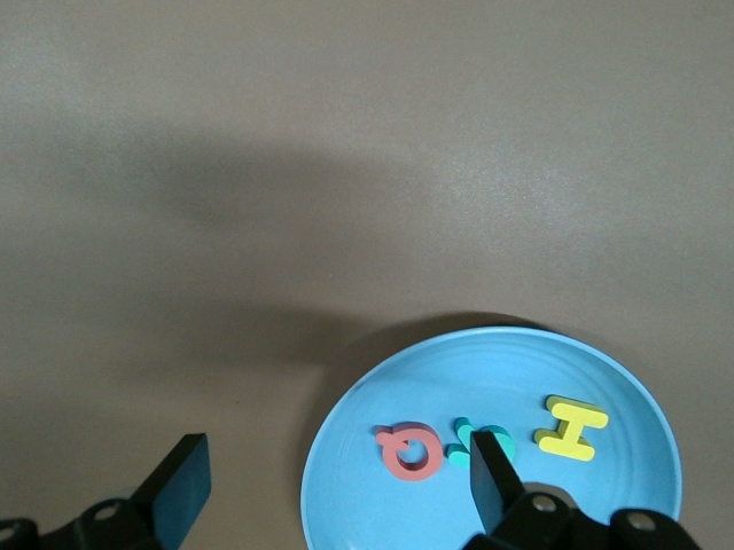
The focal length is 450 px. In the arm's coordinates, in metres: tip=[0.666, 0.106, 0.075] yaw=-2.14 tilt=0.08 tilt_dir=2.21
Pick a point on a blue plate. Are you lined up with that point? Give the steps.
Blue plate: at (642, 402)
Spot straight below the gripper: (352, 360)
Gap right in the image ≈ 0.146 m
Gap up in the image ≈ -0.016 m
Image right, in the arm's axes = (cos(yaw), sin(yaw)) = (cos(-2.14), sin(-2.14)) = (-0.539, -0.842)
Image up, in the arm's axes = (-sin(yaw), cos(yaw)) = (0.842, -0.539)
Move = gap right · image right + gap up · image up = 0.146 · (-0.539, -0.842) + (-0.016) · (0.842, -0.539) = (-0.092, -0.114) m
New position = tip + move = (0.666, 0.106) + (-0.092, -0.114) = (0.574, -0.008) m
Distance to move = √((-0.092)² + (-0.114)²) = 0.146 m
Lined up (within 0.02 m)? 0.146 ≥ 0.02, so no
